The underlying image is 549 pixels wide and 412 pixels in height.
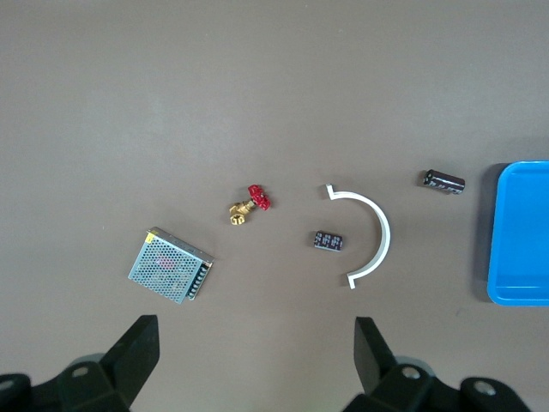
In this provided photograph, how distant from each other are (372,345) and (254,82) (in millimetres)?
541

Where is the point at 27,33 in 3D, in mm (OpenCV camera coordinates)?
(-439, -308, 580)

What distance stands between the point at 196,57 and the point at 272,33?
139 millimetres

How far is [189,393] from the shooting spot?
0.688 meters

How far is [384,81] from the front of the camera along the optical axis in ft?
1.896

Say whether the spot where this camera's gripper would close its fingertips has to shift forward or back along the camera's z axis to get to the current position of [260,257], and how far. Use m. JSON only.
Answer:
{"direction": "forward", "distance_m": 0.472}

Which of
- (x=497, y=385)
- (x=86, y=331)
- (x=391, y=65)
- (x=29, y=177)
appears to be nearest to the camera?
(x=497, y=385)

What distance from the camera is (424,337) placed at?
654 mm

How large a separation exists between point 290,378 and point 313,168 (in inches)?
16.78

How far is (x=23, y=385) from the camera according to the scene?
0.098 m

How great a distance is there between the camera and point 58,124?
0.603 metres

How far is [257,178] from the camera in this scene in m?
0.611

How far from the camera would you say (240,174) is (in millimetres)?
611

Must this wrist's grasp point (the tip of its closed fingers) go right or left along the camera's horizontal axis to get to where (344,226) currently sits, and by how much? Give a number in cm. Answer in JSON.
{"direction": "right", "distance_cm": 13.6}

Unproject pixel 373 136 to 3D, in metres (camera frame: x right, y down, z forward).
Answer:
(0.172, -0.132, 0.594)

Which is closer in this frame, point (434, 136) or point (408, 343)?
point (434, 136)

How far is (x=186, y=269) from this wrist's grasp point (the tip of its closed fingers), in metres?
0.475

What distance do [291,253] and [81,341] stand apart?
46.7 cm

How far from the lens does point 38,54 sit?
1.918 ft

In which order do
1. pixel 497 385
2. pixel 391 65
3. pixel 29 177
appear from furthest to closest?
pixel 29 177 > pixel 391 65 > pixel 497 385

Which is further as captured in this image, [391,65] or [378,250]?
[378,250]

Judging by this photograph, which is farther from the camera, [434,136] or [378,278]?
[378,278]

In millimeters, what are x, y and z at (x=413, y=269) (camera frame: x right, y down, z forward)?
(261, 115, 632)

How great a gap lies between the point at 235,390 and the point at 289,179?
0.448 metres

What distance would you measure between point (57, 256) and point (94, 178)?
176 mm

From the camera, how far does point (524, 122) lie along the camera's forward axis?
0.583 m

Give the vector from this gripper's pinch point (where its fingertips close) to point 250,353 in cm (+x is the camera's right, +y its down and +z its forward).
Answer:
(-4.3, 22.7, 50.5)
